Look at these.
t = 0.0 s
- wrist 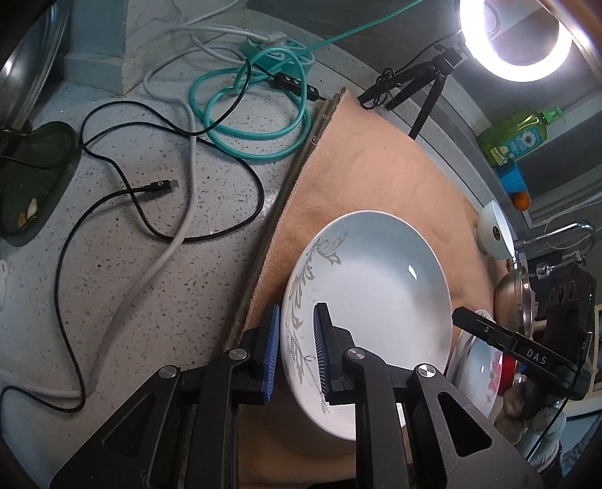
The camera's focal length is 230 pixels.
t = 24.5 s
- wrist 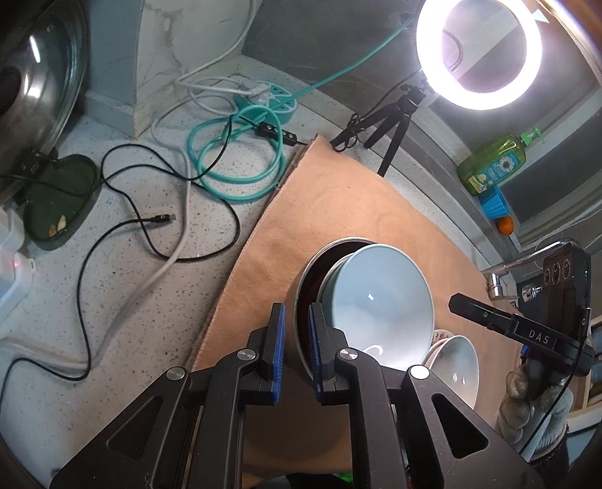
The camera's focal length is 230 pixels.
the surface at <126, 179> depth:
22 centimeters
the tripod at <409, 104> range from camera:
27 centimeters
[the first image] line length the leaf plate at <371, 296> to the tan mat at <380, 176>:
13 centimeters
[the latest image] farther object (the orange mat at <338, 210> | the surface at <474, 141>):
The surface at <474, 141>
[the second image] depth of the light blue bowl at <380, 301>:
16 centimeters
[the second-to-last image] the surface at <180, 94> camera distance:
19 centimeters
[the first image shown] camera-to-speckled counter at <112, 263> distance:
13 centimeters
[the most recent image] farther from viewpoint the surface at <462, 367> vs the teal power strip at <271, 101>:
The teal power strip at <271, 101>
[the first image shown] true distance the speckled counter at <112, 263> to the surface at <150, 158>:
10 centimeters
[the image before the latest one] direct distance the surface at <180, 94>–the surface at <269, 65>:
13 centimeters
